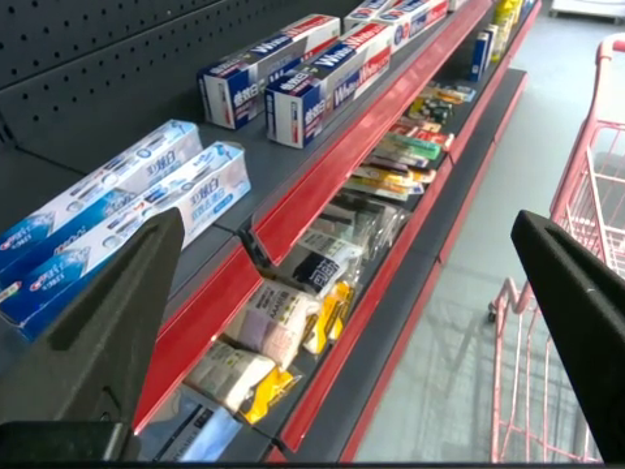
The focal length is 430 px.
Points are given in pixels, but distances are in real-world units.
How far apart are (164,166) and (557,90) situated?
285.7 cm

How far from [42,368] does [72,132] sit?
0.495m

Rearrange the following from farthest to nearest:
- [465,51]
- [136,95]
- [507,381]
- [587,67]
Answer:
1. [587,67]
2. [465,51]
3. [507,381]
4. [136,95]

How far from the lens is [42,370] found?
0.248 feet

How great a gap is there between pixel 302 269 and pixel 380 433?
64.1cm

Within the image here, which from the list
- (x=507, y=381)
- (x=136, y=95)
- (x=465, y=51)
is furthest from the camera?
(x=465, y=51)

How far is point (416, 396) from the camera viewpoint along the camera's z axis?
121.1 centimetres

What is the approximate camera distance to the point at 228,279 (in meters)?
0.327

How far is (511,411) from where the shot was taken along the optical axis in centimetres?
116.4

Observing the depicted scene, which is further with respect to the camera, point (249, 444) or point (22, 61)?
point (249, 444)

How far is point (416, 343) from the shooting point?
1.334m

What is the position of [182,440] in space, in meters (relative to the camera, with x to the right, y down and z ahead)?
(-0.178, 0.286, 0.589)

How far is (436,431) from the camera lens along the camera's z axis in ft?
3.744

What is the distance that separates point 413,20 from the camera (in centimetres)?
63.2

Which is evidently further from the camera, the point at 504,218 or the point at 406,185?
the point at 504,218

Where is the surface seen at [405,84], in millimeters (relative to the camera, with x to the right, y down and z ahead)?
(125, -201, 579)

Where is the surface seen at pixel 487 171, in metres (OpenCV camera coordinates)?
(0.802, -0.286, 1.956)

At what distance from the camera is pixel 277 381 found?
690 millimetres

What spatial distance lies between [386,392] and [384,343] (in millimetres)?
149

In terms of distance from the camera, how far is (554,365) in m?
1.272

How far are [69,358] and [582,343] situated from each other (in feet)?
0.352

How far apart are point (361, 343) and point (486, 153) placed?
1.100 meters

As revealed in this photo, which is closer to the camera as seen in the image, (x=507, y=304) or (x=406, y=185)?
(x=406, y=185)
